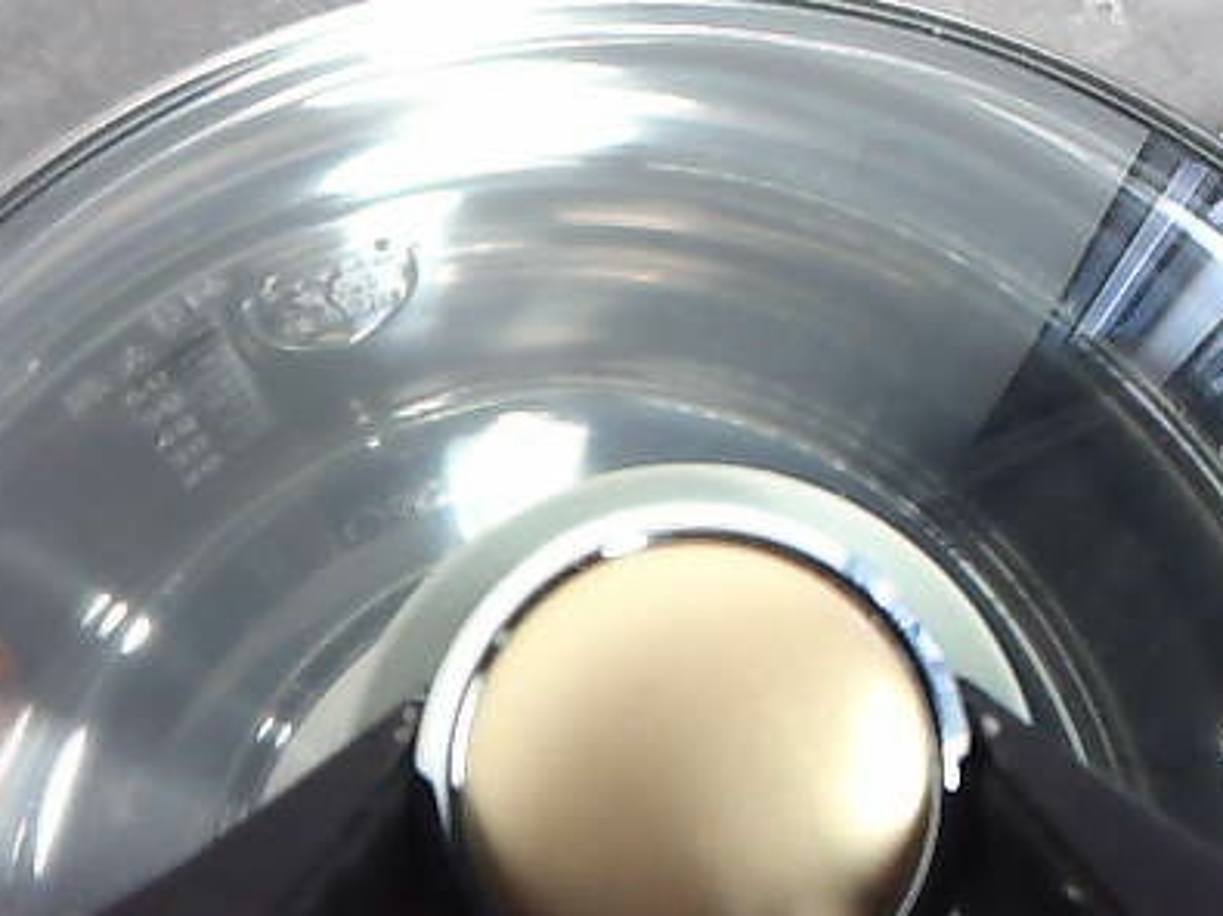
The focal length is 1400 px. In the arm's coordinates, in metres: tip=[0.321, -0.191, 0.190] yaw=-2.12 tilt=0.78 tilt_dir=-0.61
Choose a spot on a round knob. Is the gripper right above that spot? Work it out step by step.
Round knob: pixel (704, 747)
Going straight down, the gripper lands at: (694, 731)
Offset right in the picture ≈ -0.001 m
Offset up in the picture ≈ -0.008 m
Picture right, in the arm's axes = (cos(yaw), sin(yaw)) = (cos(-2.12), sin(-2.12)) = (-0.522, -0.853)
Picture up, in the arm's axes = (-sin(yaw), cos(yaw)) = (0.853, -0.522)
Move = offset right × picture right + offset up × picture up = -0.001 × (-0.522, -0.853) + (-0.008) × (0.853, -0.522) = (-0.006, 0.005) m
New position = tip + move = (0.321, -0.191) + (-0.006, 0.005) = (0.315, -0.186) m
Length of the move = √((-0.006)² + 0.005²) = 0.008 m
Lined up (within 0.02 m)? 0.008 < 0.02, so yes
